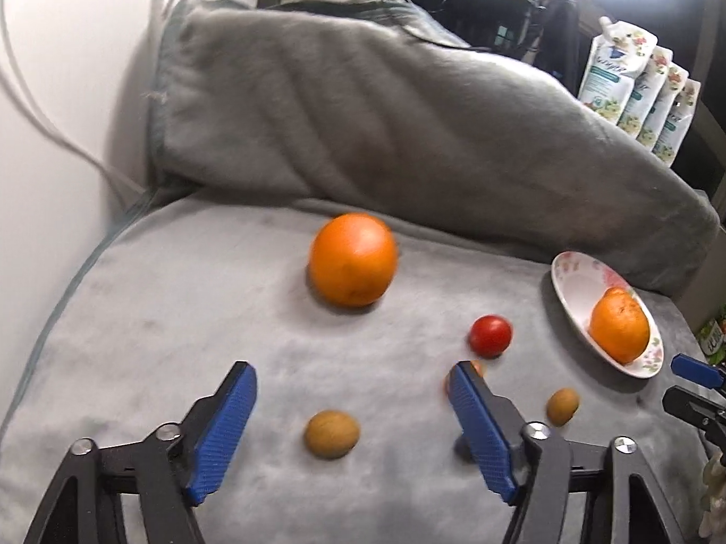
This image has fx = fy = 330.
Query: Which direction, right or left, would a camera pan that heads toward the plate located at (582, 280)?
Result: right
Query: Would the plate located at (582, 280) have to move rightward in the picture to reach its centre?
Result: no
